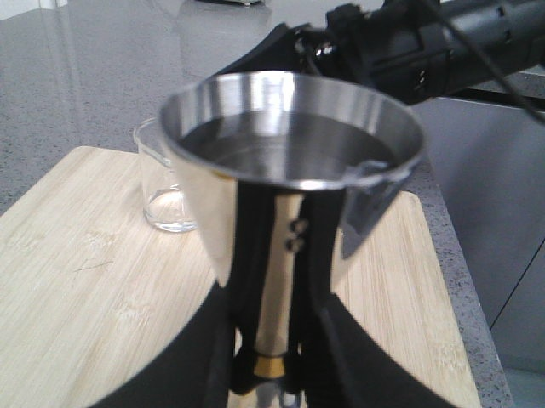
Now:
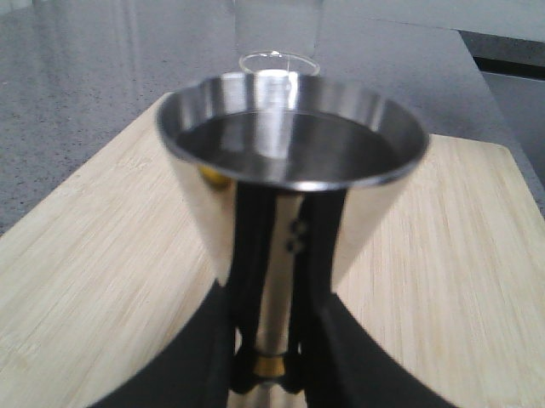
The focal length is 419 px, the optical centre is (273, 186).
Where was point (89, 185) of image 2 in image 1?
out of view
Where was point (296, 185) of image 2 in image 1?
moved
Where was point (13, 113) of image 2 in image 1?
out of view
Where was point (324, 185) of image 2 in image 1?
moved
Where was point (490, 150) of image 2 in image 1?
[401, 200]
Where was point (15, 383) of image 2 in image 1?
out of view
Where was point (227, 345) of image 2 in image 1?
on the gripper
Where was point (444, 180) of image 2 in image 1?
hidden
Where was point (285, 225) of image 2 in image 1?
moved
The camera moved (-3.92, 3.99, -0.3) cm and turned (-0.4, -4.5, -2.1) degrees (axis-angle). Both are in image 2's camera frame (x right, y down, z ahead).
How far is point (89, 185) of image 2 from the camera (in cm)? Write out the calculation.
In image 1: out of view, so can't triangulate
Depth: about 24.3 cm
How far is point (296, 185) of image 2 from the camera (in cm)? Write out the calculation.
In image 1: it moved, so can't triangulate
Depth: about 6.3 cm
